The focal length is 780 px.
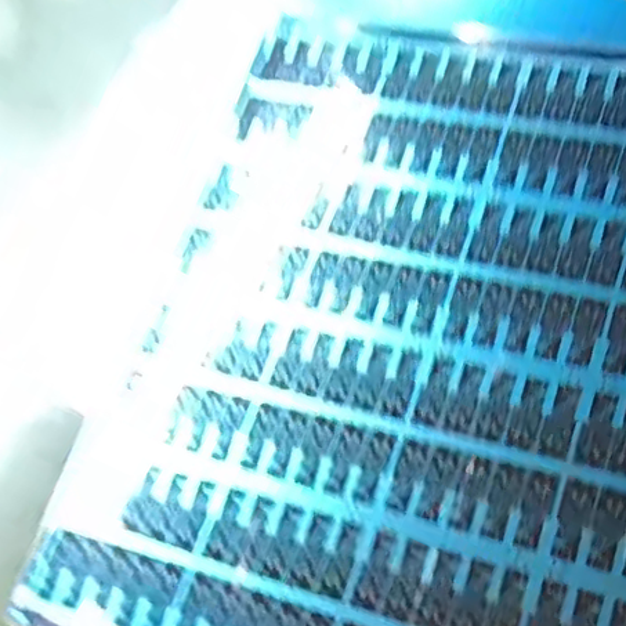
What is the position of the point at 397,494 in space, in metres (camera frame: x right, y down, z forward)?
(0.040, 0.087, 0.366)

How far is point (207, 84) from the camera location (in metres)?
0.519

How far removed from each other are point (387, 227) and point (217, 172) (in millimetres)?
117

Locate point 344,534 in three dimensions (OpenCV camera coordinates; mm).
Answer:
(15, 106, 368)

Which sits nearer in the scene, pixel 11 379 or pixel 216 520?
pixel 216 520

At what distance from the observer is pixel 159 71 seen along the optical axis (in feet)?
1.762

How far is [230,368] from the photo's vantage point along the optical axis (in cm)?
43.3

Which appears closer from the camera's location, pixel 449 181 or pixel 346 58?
pixel 449 181

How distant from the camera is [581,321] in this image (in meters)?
0.365

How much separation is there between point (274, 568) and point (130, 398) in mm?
131

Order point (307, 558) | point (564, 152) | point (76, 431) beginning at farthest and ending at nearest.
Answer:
point (76, 431) → point (564, 152) → point (307, 558)

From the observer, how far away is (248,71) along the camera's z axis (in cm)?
52.0

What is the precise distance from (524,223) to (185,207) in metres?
0.200

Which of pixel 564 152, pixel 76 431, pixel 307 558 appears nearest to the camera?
pixel 307 558

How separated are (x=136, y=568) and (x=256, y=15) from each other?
0.344m

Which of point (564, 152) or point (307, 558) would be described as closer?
point (307, 558)

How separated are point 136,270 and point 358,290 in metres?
0.137

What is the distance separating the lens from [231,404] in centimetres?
42.4

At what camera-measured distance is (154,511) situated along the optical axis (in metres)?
0.413

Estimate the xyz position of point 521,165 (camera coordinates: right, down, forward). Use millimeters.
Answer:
(113, -80, 419)

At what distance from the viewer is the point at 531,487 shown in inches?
13.39

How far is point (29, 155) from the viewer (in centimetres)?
53.1

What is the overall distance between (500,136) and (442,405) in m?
0.159
